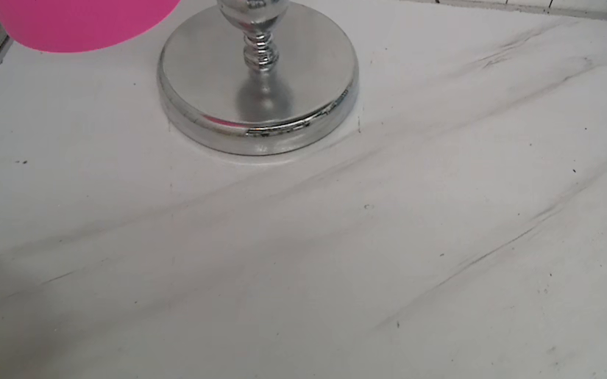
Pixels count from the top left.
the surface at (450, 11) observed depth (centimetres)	44.9
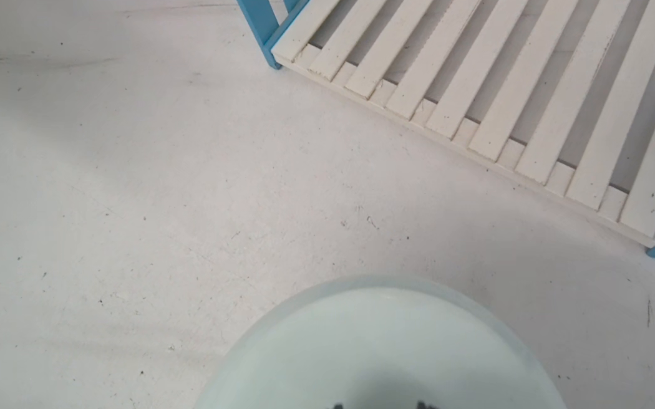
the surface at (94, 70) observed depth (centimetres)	36.3
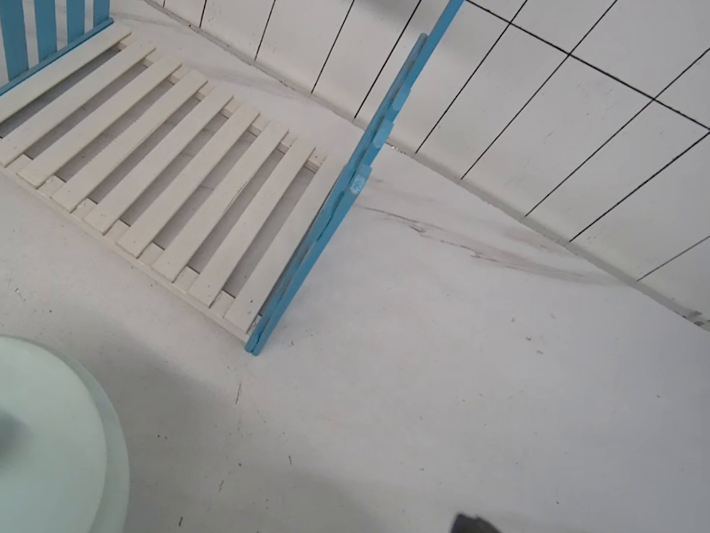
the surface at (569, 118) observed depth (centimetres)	54.5
